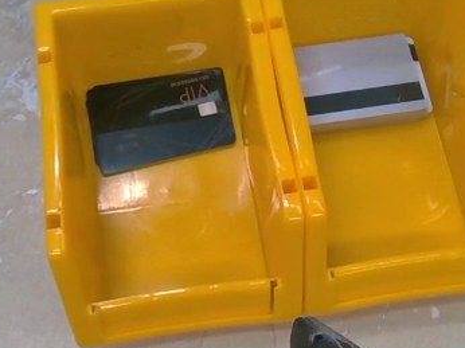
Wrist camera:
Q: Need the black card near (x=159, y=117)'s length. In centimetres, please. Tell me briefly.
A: I'd say 8.8 centimeters.
